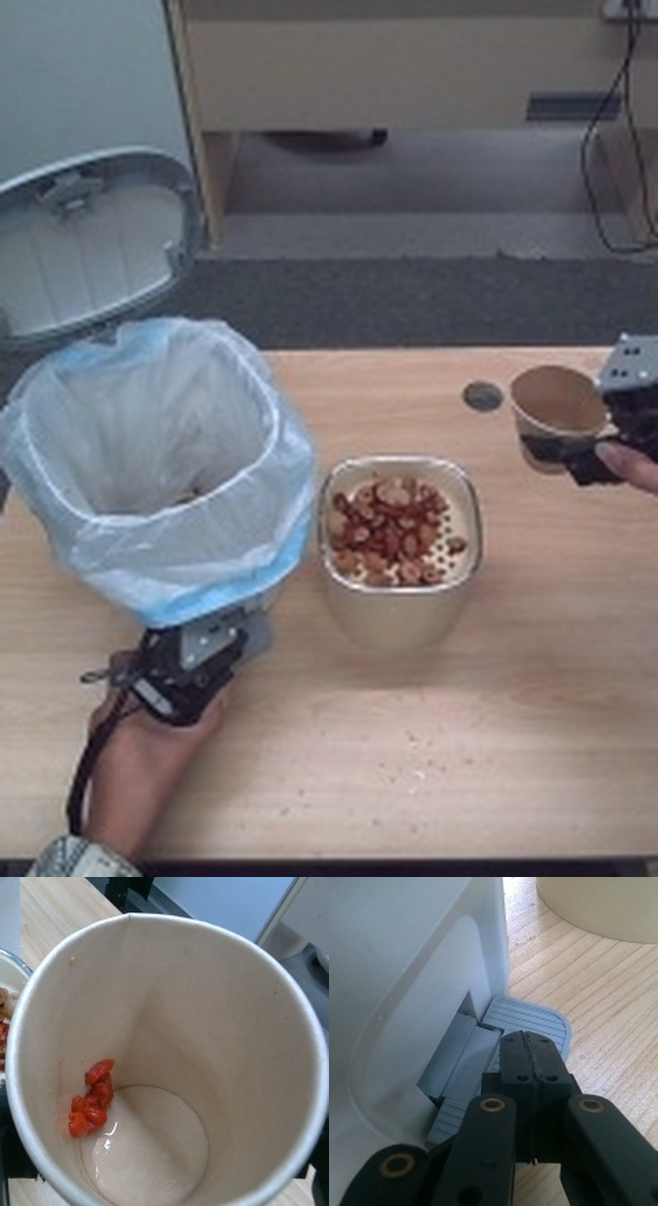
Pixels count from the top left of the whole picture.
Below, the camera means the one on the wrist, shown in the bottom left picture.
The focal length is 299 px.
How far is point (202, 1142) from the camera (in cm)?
15.9
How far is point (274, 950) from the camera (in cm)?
159.1
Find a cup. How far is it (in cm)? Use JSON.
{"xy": [214, 1014], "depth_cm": 11.8}
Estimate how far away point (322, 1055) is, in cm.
7.1
